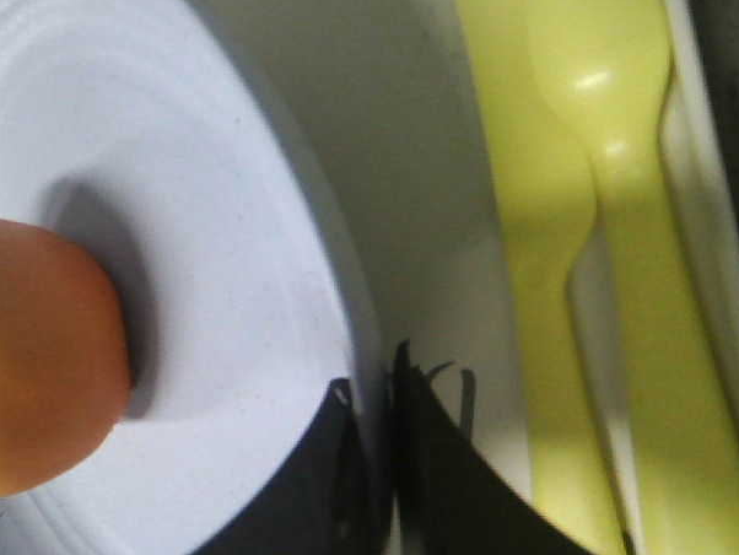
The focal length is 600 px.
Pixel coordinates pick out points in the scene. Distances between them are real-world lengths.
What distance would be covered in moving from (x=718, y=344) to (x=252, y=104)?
0.335ft

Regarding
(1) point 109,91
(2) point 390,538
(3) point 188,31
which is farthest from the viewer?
(1) point 109,91

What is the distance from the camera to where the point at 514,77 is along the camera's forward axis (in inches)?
5.16

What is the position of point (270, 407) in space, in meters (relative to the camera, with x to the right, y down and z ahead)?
(-0.024, 0.031, 0.146)

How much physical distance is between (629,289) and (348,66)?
9.2 cm

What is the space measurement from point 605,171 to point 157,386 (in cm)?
12.6

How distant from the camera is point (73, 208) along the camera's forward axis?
17.4 cm

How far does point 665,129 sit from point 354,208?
0.080m

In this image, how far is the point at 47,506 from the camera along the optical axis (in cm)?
20.9

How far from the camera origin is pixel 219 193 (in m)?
0.140

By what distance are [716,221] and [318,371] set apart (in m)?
0.084

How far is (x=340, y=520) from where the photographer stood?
7.1cm

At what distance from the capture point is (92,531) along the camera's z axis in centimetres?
19.7

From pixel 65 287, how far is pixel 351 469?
0.106 metres

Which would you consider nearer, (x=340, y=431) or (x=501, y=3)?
(x=340, y=431)

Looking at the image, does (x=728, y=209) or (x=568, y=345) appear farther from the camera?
(x=568, y=345)

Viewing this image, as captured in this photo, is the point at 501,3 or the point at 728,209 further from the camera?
the point at 501,3

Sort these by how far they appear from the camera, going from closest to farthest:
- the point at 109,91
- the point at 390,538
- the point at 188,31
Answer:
the point at 390,538, the point at 188,31, the point at 109,91

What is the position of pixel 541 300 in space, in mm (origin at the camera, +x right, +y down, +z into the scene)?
(38, 5, 134)

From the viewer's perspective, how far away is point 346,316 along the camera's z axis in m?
0.106

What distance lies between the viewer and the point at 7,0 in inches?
6.03

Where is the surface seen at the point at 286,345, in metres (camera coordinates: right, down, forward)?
(-0.019, 0.016, 0.140)

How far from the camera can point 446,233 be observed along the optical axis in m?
0.149
